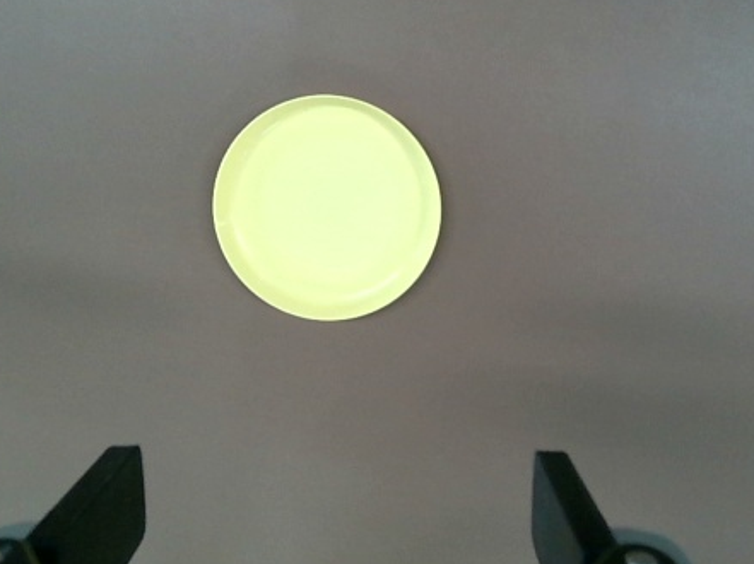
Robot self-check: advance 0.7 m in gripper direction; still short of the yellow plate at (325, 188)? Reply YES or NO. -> NO
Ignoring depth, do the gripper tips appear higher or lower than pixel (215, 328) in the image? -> lower
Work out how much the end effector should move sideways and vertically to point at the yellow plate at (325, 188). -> 0.038 m to the left and 0.046 m up
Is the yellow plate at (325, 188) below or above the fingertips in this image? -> above
